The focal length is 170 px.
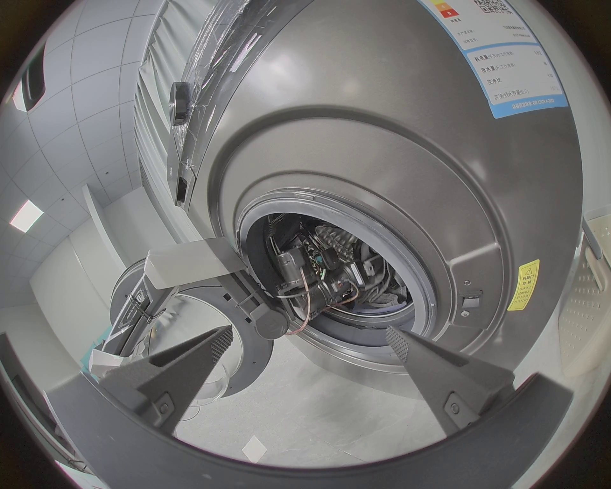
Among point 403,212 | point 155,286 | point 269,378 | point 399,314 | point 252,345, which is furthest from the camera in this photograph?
point 269,378

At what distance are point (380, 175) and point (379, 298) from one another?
27.7 centimetres

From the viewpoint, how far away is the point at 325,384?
50.8 cm

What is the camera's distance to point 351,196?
0.414 feet

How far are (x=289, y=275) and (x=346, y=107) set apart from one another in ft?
0.756

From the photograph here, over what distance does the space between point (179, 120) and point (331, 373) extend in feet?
2.667

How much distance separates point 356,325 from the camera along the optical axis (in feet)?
1.095

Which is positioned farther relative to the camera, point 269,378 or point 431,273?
point 269,378

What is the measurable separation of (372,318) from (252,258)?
0.274m

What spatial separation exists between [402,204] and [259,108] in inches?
5.30

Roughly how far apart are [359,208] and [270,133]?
3.89 inches

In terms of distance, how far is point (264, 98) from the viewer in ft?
0.332

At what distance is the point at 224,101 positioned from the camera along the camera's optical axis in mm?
116

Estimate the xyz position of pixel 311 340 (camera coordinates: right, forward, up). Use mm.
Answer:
(14, 392, -249)

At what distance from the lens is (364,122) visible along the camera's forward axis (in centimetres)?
8.3

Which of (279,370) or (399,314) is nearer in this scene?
(399,314)

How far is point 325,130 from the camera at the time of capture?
10.0cm

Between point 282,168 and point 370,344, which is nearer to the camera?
point 282,168

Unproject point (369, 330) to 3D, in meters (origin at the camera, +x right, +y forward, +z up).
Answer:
(0.128, 0.299, -0.176)

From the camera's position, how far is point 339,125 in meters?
0.093

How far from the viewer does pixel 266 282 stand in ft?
1.119

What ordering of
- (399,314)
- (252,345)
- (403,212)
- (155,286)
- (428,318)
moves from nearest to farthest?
(403,212) → (428,318) → (155,286) → (399,314) → (252,345)

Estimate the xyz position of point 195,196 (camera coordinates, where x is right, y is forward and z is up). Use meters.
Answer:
(-0.211, 0.273, 0.091)
